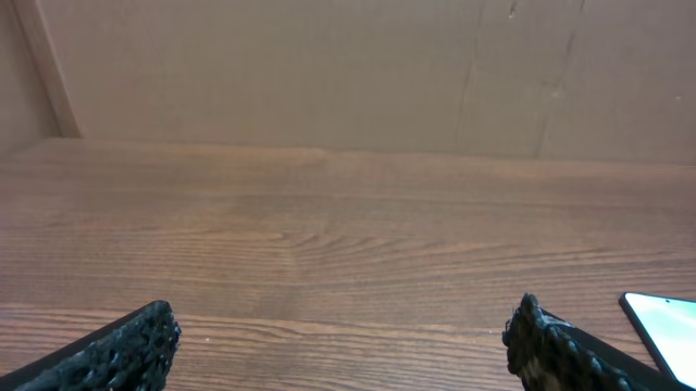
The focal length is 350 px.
Prompt: Figure out the distance from the fingertips to the phone. No need to be exact. Reply in plain English.
Response: The gap between the jaw tips and the phone is about 352 millimetres.

